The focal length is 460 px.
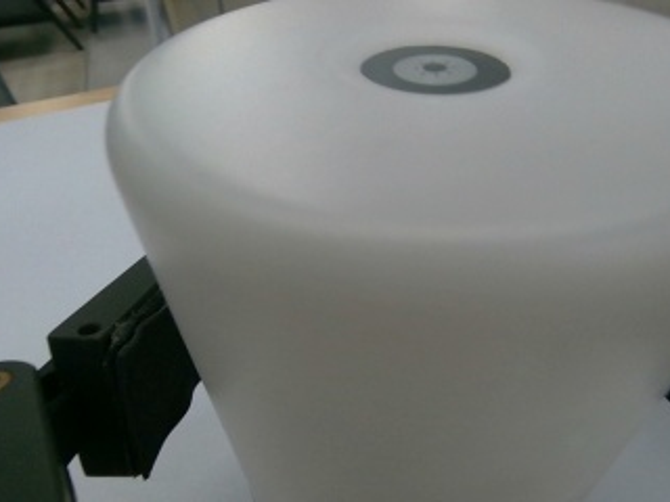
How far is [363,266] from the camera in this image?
0.145ft

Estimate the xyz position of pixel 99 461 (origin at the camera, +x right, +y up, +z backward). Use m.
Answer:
(-0.038, -0.034, -0.076)

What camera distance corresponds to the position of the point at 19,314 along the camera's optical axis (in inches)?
8.15

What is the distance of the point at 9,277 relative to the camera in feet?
0.743

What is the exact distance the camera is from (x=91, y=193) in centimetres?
27.5

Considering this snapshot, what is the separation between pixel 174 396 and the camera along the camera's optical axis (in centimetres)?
8.2

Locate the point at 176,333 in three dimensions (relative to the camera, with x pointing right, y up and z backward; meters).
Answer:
(-0.027, -0.014, -0.080)

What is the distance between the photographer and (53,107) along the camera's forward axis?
1.340 feet

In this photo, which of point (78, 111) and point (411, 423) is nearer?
point (411, 423)

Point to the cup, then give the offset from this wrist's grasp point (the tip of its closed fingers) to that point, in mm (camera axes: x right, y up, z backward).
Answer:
[467,260], offset (-5, 1, 68)

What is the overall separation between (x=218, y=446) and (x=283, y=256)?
0.424 ft

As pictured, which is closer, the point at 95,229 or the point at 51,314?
the point at 51,314

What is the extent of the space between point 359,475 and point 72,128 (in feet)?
1.187

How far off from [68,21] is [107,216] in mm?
3593

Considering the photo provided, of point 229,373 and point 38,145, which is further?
point 38,145

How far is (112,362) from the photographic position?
2.72 inches

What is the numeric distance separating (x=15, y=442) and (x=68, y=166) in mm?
290

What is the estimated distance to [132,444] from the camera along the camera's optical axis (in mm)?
75
